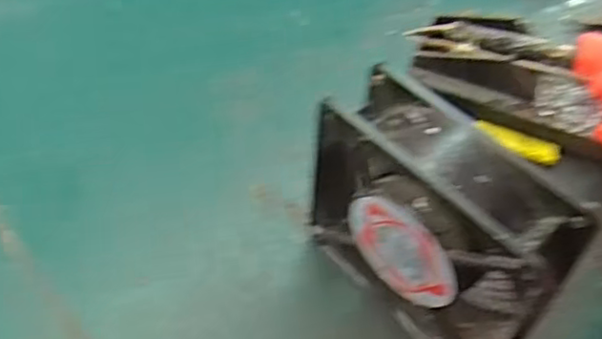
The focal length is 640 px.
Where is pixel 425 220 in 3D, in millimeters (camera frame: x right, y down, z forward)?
(54, 21, 286)

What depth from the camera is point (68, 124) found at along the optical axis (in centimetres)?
42.4

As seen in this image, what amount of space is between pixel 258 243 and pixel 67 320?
11.2cm

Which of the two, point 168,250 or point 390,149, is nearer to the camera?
point 390,149

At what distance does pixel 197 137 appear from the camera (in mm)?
422

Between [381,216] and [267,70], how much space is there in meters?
0.20

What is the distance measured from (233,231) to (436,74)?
0.18 m

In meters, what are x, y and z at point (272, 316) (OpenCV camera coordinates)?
(-0.016, 0.078, 0.353)

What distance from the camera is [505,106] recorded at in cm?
42.7

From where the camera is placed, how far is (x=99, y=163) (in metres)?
0.41

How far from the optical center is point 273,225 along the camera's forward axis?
0.39 metres

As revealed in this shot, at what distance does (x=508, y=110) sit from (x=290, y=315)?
0.647 ft

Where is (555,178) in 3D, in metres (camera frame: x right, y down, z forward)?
(0.160, 0.004, 0.419)

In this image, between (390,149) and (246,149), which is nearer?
(390,149)

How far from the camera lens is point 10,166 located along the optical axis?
1.320 feet

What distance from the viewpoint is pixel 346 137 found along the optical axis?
295 millimetres

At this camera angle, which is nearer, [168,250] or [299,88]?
[168,250]

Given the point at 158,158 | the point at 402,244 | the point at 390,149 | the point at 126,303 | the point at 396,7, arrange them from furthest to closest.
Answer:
the point at 396,7, the point at 158,158, the point at 126,303, the point at 402,244, the point at 390,149

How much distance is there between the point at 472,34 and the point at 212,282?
0.772 ft

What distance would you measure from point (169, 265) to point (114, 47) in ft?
0.62

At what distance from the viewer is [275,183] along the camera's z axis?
1.329 ft

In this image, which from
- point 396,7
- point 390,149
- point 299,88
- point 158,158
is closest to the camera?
point 390,149

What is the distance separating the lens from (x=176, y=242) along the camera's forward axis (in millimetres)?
377
